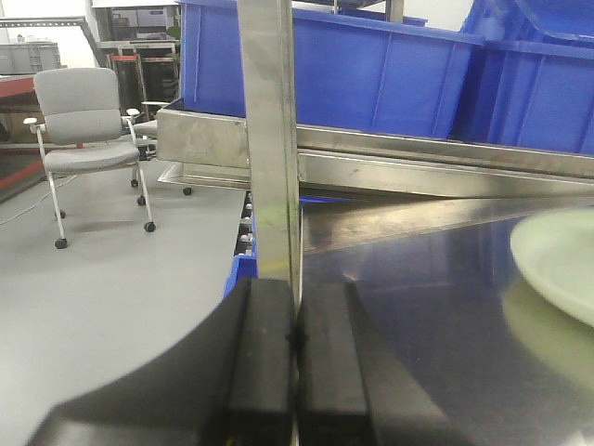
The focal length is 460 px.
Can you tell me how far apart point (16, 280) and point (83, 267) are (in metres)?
0.274

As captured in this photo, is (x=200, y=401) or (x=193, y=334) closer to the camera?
(x=200, y=401)

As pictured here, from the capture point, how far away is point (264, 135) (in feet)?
1.885

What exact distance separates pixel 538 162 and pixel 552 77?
120 mm

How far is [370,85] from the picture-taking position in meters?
0.713

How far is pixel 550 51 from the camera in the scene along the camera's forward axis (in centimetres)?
63.0

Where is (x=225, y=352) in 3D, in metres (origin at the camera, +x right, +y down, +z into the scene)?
(-0.011, 0.026, 0.081)

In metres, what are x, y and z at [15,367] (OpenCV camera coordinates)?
(-0.903, 0.549, 1.542)

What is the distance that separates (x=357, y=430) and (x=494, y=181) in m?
0.622

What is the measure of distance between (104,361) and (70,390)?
13.6 centimetres

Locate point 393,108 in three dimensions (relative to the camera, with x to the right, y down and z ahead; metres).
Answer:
(0.169, -0.150, 0.728)

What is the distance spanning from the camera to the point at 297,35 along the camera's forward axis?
68.4 cm

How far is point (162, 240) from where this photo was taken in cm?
244.5

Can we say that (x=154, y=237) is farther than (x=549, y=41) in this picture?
Yes

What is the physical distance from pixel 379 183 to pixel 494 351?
0.324m

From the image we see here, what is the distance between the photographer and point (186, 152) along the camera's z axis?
633 millimetres

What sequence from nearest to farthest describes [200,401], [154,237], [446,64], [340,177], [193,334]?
[200,401] → [193,334] → [340,177] → [446,64] → [154,237]

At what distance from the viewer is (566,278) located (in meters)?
0.402

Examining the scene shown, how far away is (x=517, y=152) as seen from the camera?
0.640m

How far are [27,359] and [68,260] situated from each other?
72.7 centimetres

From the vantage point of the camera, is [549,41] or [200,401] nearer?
[200,401]

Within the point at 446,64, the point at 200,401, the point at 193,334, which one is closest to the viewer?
the point at 200,401

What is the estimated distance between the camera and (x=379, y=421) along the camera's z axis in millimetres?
66
